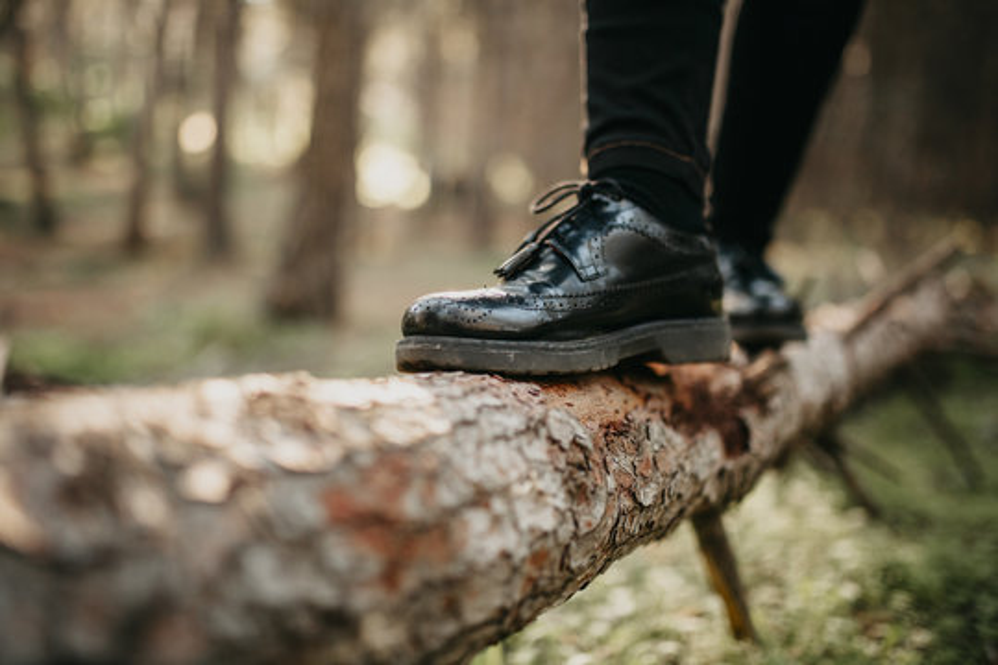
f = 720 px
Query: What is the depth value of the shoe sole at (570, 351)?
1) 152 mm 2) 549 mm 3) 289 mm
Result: 2)
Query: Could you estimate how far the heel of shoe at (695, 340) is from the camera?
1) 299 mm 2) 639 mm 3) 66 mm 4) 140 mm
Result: 2)
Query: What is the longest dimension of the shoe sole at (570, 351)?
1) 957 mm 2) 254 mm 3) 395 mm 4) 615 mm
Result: 2)
